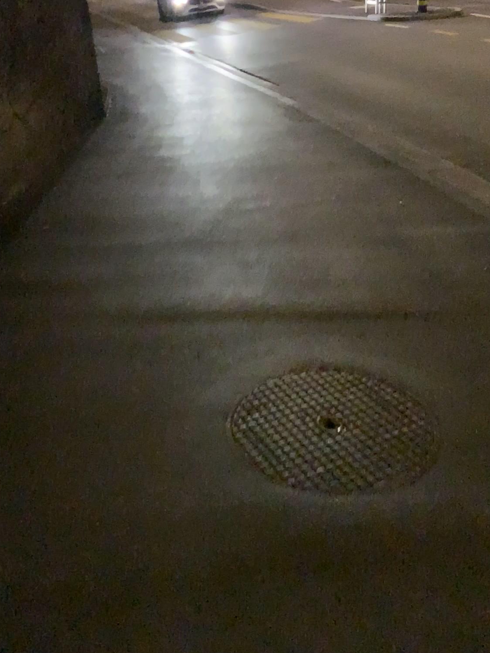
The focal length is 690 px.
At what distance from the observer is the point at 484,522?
6.48 ft

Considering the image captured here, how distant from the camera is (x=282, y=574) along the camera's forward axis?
1.83m

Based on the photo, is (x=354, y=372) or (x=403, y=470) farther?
(x=354, y=372)

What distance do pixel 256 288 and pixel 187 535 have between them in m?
1.66

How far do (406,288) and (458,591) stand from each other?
5.94 ft

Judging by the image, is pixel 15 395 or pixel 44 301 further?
pixel 44 301

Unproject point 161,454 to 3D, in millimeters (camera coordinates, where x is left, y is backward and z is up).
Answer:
(275, -2308, -421)

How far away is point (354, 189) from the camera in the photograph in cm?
478

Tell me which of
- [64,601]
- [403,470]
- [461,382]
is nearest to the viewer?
[64,601]

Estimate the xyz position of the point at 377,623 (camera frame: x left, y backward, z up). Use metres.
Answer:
(-0.31, -1.70, -0.71)

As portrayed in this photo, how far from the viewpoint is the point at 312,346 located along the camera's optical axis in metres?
2.90

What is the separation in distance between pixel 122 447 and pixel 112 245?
1.92 meters

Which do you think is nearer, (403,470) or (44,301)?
(403,470)

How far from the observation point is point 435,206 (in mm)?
4432

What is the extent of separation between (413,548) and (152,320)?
1.65 meters

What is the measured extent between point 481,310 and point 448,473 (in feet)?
3.80

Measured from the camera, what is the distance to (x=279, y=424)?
2426mm

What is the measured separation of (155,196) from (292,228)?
1.17 m

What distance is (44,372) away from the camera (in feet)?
9.15

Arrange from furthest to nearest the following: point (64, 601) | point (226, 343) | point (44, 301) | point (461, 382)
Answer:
point (44, 301) → point (226, 343) → point (461, 382) → point (64, 601)

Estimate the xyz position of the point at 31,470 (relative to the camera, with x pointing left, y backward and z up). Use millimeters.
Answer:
(694, -2260, -467)

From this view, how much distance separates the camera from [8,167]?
4821 millimetres

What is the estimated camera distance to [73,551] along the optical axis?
193cm
